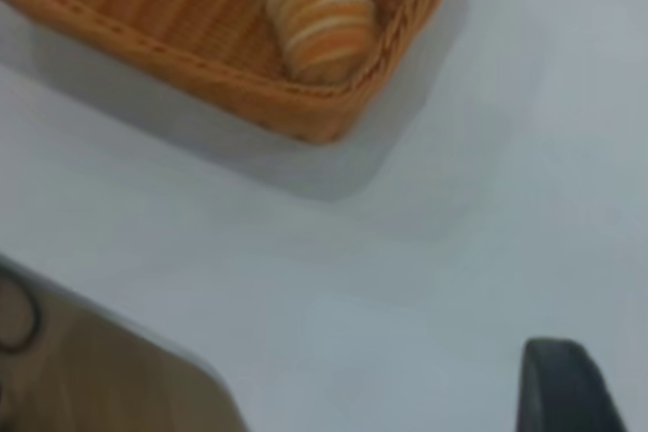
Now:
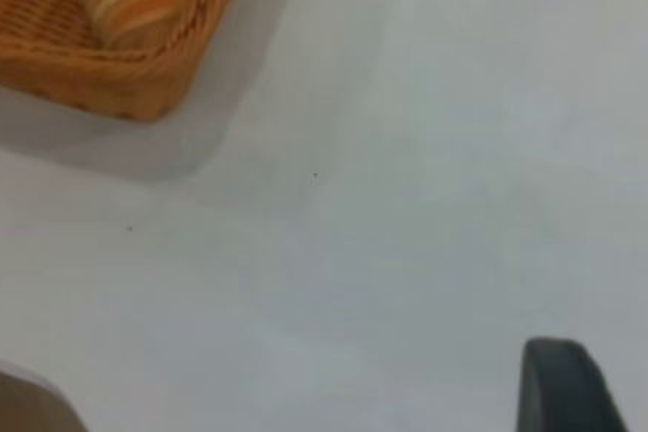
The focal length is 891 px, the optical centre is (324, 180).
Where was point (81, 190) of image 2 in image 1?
[255, 199]
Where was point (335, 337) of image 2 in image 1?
[470, 365]
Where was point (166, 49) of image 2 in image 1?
[352, 88]
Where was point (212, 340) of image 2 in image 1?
[358, 351]
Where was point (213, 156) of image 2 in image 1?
[374, 182]
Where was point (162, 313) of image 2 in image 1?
[316, 320]
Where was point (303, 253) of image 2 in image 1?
[448, 283]
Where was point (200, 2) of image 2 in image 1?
[385, 47]
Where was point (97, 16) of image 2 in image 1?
[289, 48]
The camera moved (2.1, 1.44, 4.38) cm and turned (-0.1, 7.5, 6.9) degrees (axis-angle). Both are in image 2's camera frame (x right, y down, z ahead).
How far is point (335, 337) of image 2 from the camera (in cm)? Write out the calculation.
Match in image 1: (470, 365)
Lens distortion: small
Without the rotation = (470, 365) rotated by (0.1, -7.5, -6.9) degrees = (373, 349)
Parallax in x = 373 − 335 = 38 px
Pixels from centre = 373 − 324 = 49 px
Depth = (focal length × move right − pixels from centre × move ahead) / parallax = (891 × 2.1 − 49 × 4.38) / 38 = (1871.1 − 214.62) / 38 = 1656.48 / 38 = 43.6 cm
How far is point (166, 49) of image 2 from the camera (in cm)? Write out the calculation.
Match in image 1: (352, 88)
Lens distortion: small
Without the rotation = (352, 88) rotated by (0.1, -7.5, -6.9) degrees = (224, 90)
Parallax in x = 224 − 166 = 58 px
Pixels from centre = 224 − 324 = -100 px
Depth = (focal length × move right − pixels from centre × move ahead) / parallax = (891 × 2.1 − (-100) × 4.38) / 58 = (1871.1 − (-438)) / 58 = 2309.1 / 58 = 39.8 cm
